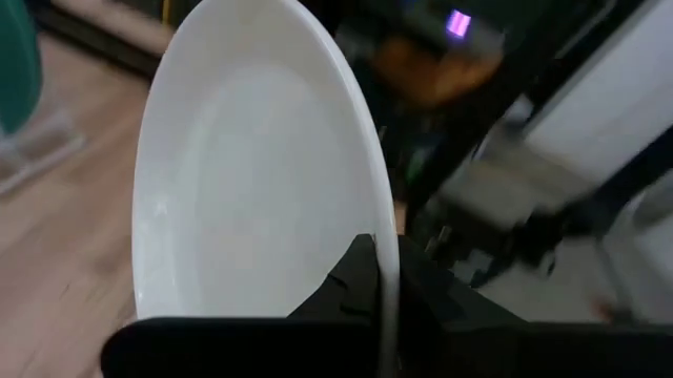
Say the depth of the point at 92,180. 423mm
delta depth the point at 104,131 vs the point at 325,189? 350mm
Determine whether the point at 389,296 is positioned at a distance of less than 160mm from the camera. yep
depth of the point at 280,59 143mm
